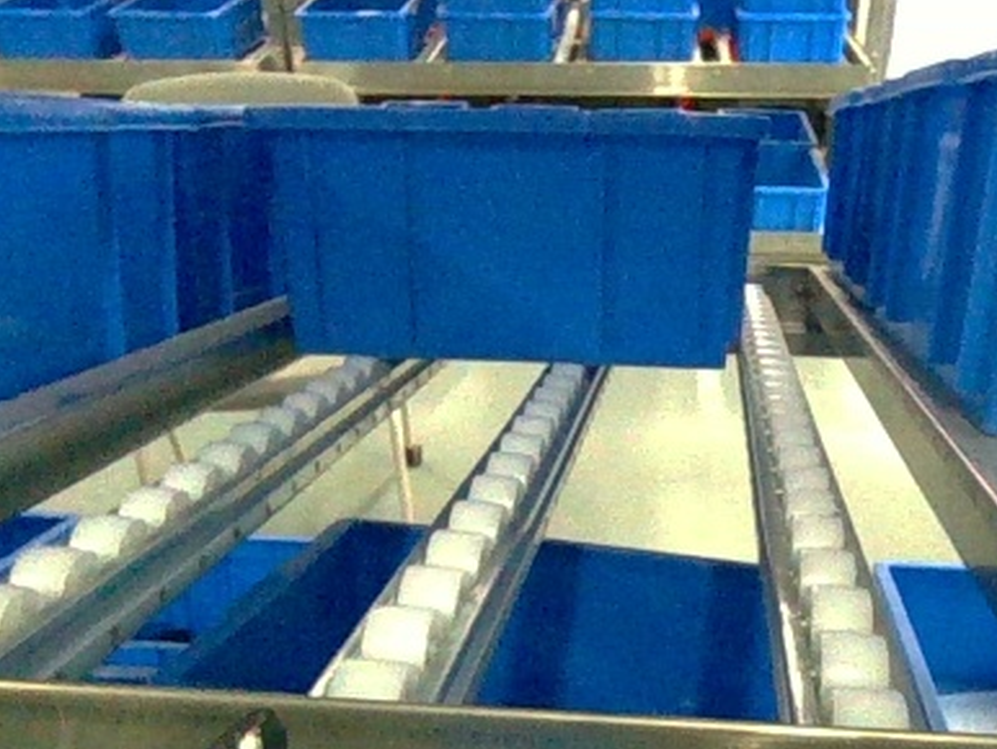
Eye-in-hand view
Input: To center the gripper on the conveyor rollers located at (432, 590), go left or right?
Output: Left.
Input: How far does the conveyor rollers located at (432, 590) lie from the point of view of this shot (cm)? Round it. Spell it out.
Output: Forty centimetres.
